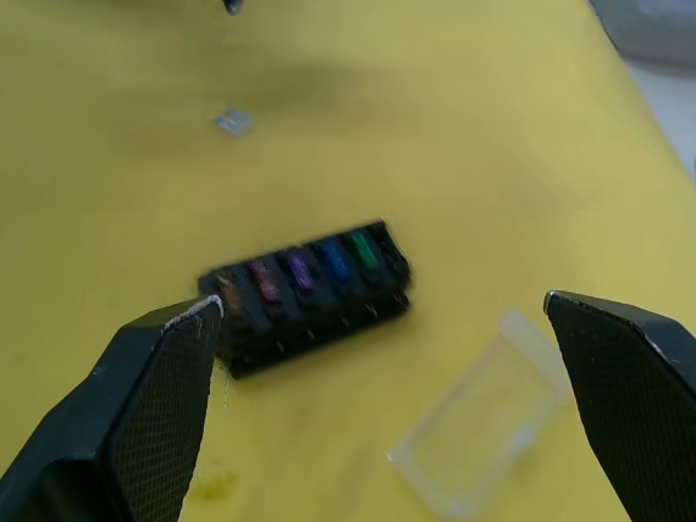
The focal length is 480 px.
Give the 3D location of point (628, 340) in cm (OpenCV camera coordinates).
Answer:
(4.4, 1.2, 7.5)

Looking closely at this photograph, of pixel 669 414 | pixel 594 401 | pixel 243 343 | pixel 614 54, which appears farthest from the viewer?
pixel 614 54

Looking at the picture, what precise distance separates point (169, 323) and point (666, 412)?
2.94 inches

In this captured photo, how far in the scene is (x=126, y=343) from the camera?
0.071 m

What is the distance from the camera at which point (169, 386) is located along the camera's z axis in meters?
0.072

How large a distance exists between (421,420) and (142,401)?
0.542 feet

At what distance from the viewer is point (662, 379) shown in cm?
6.7

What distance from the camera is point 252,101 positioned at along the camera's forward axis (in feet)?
0.918

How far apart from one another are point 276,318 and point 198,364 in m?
0.104

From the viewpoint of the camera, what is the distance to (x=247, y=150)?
0.262 metres

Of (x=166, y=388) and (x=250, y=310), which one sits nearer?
(x=166, y=388)

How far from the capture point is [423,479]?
194 millimetres

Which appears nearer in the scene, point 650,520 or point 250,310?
point 650,520

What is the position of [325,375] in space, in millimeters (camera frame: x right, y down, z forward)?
(-10, 50, 212)

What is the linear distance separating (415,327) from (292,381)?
66 millimetres

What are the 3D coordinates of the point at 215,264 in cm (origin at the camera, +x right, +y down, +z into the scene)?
(-6.2, 0.2, 22.7)

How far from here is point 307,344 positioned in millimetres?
207

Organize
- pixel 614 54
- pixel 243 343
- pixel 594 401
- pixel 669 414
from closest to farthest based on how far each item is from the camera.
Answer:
1. pixel 669 414
2. pixel 594 401
3. pixel 243 343
4. pixel 614 54

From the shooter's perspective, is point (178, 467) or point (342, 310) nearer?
point (178, 467)

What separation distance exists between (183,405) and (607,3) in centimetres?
55.4

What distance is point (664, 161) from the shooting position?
1.208ft

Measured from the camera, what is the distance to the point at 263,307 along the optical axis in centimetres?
19.4

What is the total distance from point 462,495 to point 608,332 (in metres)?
0.138
